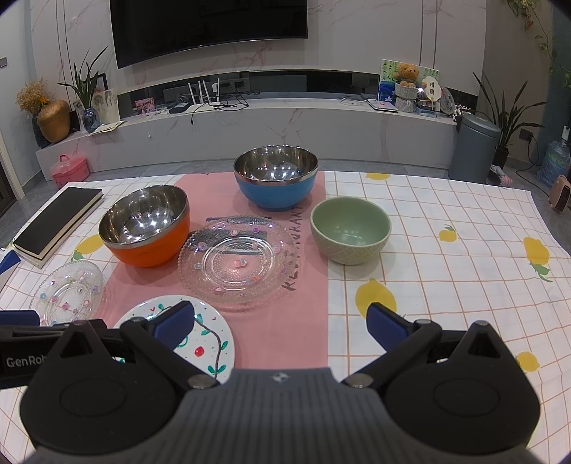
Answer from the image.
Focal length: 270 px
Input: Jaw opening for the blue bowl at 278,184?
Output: approx. 112 mm
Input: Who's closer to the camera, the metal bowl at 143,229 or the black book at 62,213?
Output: the metal bowl
